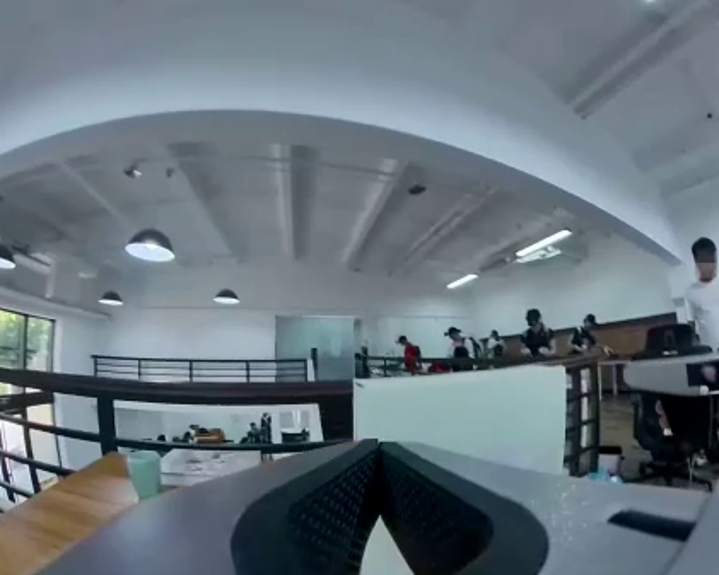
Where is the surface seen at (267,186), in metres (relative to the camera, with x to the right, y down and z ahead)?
(-1.533, -1.688, 4.121)

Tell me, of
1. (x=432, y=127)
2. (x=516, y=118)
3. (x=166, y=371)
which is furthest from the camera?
(x=166, y=371)

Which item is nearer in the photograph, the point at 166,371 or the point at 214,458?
the point at 214,458

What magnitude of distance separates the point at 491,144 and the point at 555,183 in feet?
1.931

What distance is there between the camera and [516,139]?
1.513m

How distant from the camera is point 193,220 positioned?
4631 millimetres

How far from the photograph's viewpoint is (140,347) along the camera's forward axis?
218.68 inches

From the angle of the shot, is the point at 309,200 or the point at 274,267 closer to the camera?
the point at 309,200

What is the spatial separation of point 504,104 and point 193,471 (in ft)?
8.805

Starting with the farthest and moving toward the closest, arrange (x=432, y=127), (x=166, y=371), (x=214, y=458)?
1. (x=166, y=371)
2. (x=432, y=127)
3. (x=214, y=458)

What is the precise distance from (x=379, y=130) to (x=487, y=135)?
748 mm

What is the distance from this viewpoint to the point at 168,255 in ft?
8.428

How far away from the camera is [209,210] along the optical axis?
4356 millimetres

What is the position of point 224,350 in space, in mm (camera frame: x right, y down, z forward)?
(-3590, 1601, 6309)

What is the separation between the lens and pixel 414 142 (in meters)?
1.280

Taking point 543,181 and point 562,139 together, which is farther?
point 562,139

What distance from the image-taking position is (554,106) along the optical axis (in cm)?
196.5

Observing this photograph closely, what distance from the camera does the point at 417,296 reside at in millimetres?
7933

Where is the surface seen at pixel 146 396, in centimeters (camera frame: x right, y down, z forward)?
(-77.9, 36.9, 73.7)

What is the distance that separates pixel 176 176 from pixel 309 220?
101.05 inches

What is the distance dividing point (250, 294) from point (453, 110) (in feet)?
21.385

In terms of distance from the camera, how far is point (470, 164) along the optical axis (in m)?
1.407

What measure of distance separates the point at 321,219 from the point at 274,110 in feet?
13.676
